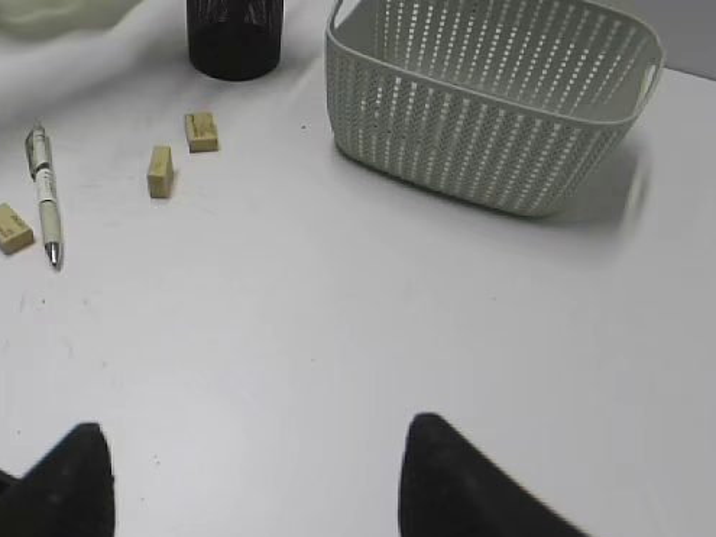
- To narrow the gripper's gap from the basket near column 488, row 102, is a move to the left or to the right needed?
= right
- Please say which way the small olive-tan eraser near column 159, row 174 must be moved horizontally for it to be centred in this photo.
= right
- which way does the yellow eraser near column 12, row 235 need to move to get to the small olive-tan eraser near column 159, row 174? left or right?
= right
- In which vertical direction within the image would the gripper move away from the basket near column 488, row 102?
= down
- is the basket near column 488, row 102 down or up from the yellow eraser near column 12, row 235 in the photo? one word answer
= up
